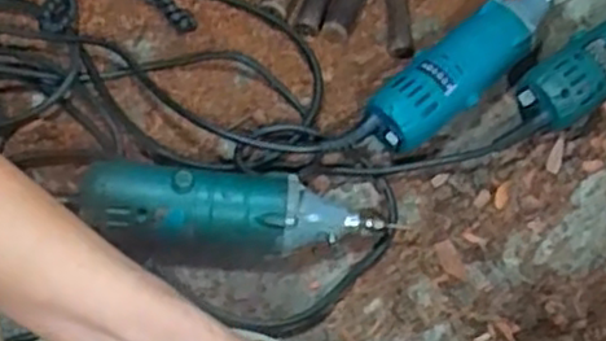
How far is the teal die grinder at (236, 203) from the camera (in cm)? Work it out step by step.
Endpoints: (78, 201), (394, 226)
Real size ≈ 22.4 cm
Size in the image = √((394 − 78)² + (226 − 201)²) = 317 px
Focal length ≈ 870 px
Depth = focal length × real size / size in the image = 870 × 22.4 / 317 = 61.5 cm
